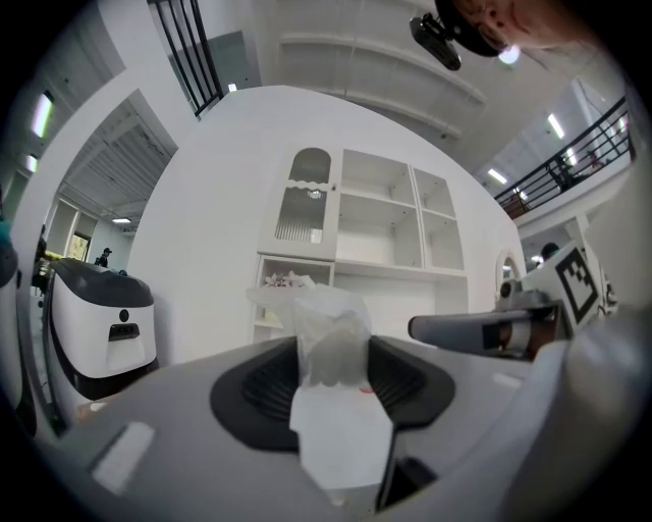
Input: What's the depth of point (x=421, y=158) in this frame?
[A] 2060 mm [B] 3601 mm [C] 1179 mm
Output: [C] 1179 mm
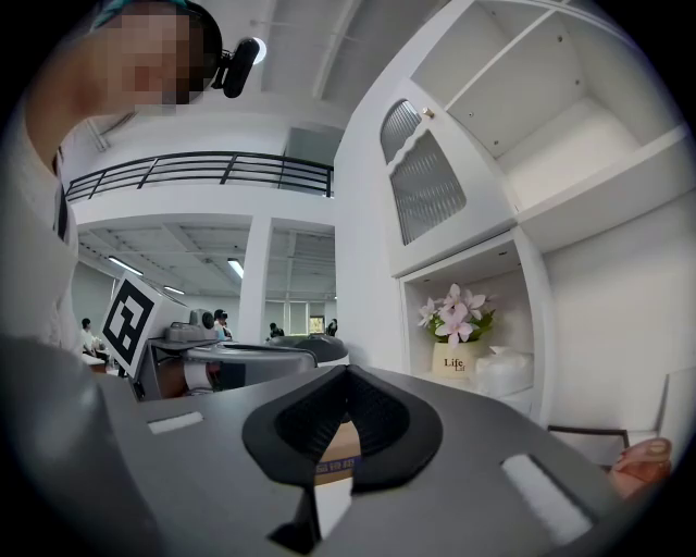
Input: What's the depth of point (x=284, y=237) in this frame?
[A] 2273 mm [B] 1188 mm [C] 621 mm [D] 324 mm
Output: [A] 2273 mm
